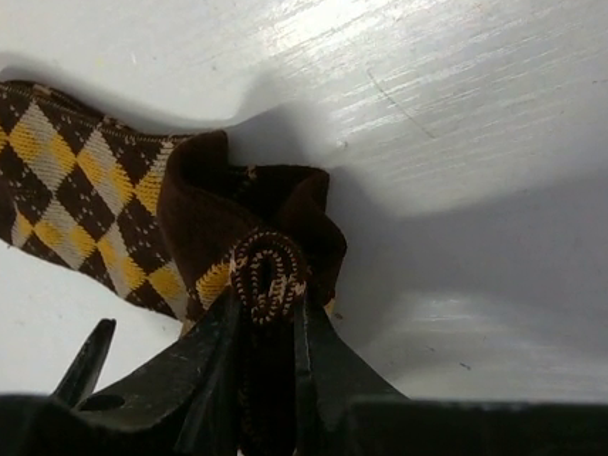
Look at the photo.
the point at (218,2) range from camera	14 cm
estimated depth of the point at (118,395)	8 cm
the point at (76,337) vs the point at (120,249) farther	the point at (76,337)
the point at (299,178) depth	15 cm
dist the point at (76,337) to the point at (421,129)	23 cm
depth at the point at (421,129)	13 cm
